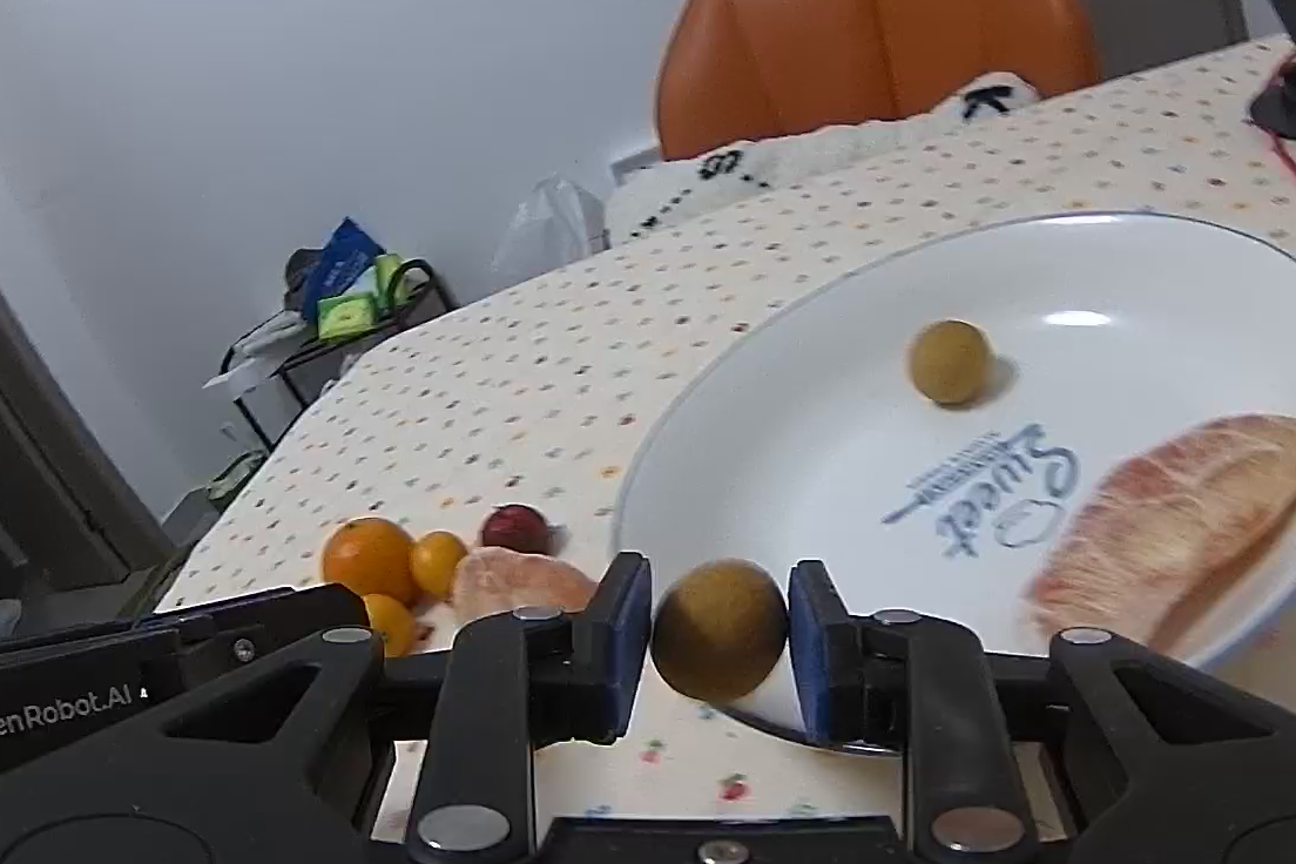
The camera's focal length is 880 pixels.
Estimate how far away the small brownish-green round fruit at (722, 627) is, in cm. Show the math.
True size ≈ 2.2 cm
Endpoints: (672, 687), (767, 574)
Apparent size = √((767 - 672)² + (687 - 574)²) = 148 px
Depth = focal length × true size / apparent size = 880 × 2.2 / 148 = 13.1 cm
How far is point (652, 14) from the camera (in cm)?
167.6
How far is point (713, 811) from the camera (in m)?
0.191
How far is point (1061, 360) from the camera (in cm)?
26.7
